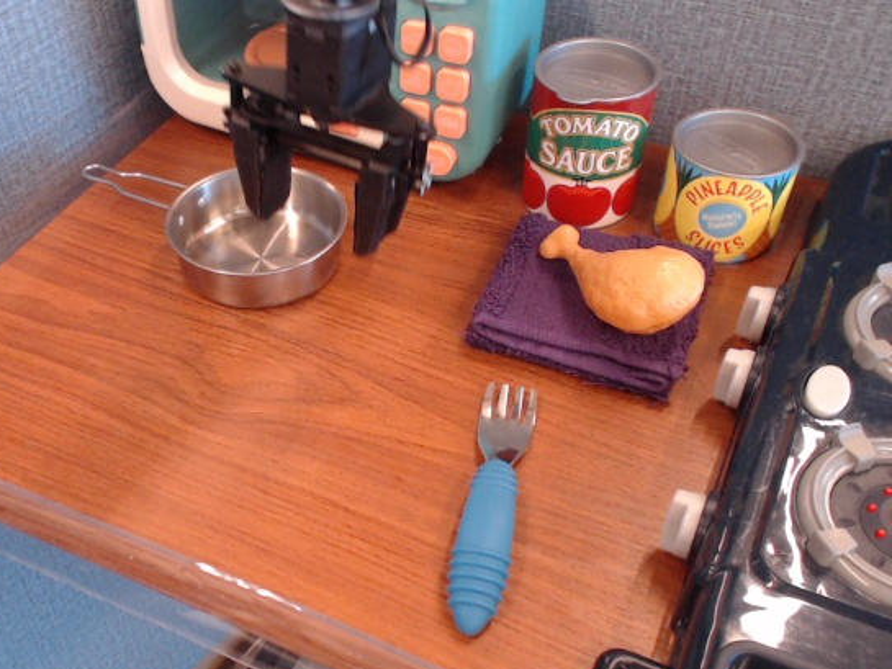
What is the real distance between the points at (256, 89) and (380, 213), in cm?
7.7
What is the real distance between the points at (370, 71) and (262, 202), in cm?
8.3
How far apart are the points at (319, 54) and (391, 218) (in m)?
0.085
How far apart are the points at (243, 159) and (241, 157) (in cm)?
0.1
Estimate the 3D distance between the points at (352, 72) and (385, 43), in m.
0.027
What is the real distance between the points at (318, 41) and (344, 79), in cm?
1.8
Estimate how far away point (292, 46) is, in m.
0.409
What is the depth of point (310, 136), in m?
0.439
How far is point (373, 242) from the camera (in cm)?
44.5
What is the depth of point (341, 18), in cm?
38.6
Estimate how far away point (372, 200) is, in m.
0.429
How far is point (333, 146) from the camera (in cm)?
43.5
